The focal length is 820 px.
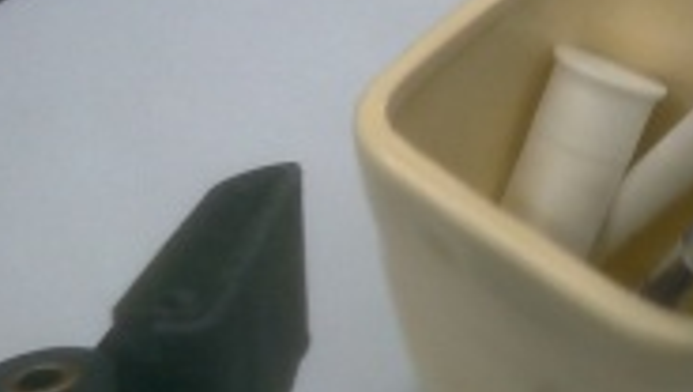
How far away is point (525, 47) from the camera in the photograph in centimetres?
17.3

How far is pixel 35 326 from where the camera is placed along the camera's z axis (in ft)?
0.89

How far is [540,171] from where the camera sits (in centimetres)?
17.9

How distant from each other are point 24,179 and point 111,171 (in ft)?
0.10

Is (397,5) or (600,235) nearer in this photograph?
(600,235)

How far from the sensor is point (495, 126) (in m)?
0.18

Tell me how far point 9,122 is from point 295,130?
0.12 metres

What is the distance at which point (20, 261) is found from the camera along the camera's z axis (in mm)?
289

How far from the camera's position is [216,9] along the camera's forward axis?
362 millimetres

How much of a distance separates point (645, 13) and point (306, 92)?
16.6cm

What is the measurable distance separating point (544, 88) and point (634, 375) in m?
0.08

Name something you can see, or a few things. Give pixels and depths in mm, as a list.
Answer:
- cream square ceramic pen cup [555, 375]: 134 mm

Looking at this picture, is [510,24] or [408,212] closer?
[408,212]

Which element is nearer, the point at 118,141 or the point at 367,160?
the point at 367,160

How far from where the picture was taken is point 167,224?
288 mm

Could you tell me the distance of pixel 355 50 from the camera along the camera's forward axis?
331 mm

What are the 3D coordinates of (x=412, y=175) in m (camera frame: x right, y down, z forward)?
(0.011, -0.003, 0.136)

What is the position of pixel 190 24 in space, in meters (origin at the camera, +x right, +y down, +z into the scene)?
(-0.066, -0.074, 0.358)
